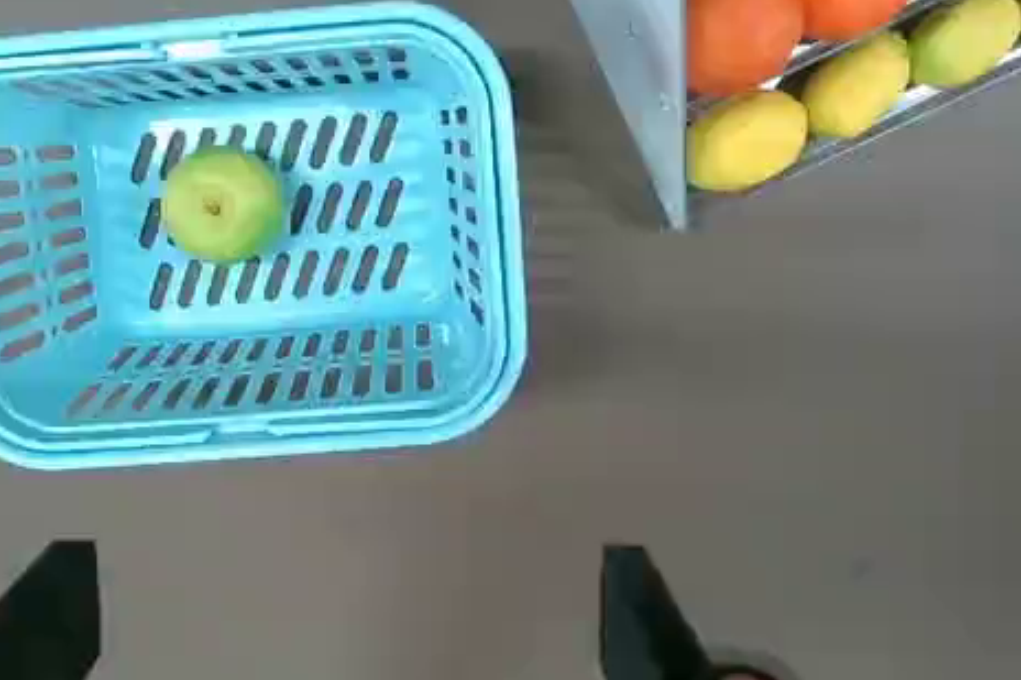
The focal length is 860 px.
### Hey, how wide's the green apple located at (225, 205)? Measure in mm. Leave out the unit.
77

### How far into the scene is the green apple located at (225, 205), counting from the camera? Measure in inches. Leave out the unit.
21.8

